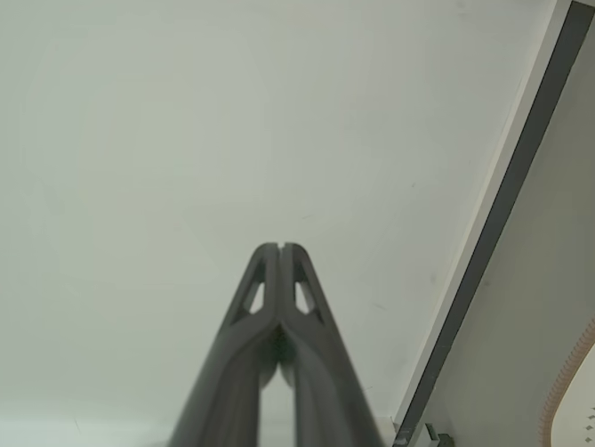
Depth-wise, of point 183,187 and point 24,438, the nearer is point 183,187.
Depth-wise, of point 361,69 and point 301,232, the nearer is point 361,69.
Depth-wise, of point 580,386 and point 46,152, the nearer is point 580,386.
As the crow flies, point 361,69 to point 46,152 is 502mm.
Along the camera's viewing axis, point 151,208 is 739mm out.
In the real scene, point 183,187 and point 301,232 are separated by 222mm, point to point.
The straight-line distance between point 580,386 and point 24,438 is 1203mm.
